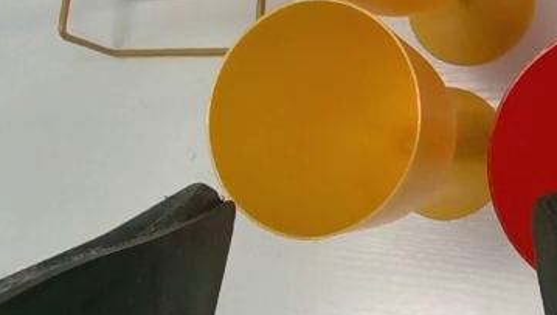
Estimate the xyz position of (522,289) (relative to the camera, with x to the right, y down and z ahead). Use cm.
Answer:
(13.0, 7.1, 34.6)

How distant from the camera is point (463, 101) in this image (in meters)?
0.36

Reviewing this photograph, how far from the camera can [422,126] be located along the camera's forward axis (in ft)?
0.69

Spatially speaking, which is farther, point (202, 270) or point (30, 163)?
point (30, 163)

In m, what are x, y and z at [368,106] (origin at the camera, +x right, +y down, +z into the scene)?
(0.042, -0.024, 0.305)

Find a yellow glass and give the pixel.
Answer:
(318,121)

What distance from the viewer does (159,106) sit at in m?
0.48

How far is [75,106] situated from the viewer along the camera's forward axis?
51.9 cm

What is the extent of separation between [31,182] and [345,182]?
1.049 ft

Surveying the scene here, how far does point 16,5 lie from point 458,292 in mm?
410

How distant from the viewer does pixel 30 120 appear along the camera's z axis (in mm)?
541

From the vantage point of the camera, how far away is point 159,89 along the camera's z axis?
1.575 ft

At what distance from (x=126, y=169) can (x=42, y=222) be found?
0.09 metres

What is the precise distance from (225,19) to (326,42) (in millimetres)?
209

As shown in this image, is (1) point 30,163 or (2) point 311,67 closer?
(2) point 311,67

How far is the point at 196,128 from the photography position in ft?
1.52

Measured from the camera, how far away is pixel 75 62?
523 mm

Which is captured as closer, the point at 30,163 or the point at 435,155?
the point at 435,155
